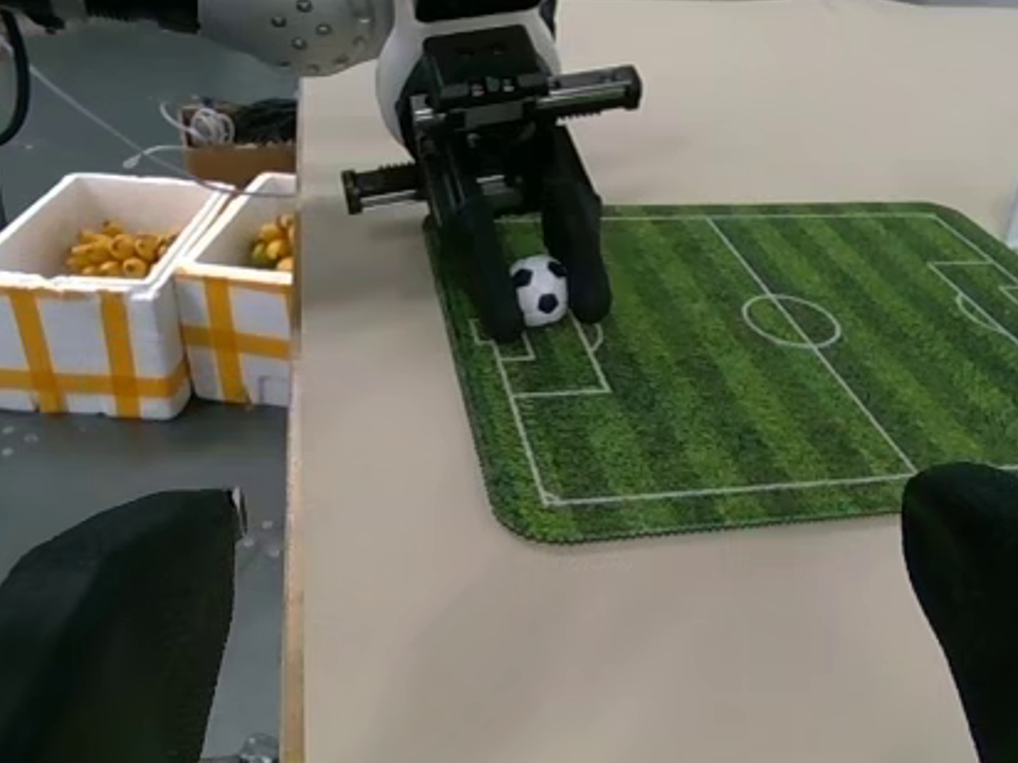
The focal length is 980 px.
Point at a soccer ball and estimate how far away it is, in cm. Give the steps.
Pixel: (539, 277)
Endpoints: (534, 258), (550, 323)
Size in the image = √((550 − 534)² + (323 − 258)²) = 67 px
True size ≈ 2.1 cm
Distance = focal length × true size ÷ size in the image = 980 × 2.1 ÷ 67 = 30.7 cm
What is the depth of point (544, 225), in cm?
32.8
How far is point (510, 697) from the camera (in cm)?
19.6
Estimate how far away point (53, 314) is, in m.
1.440
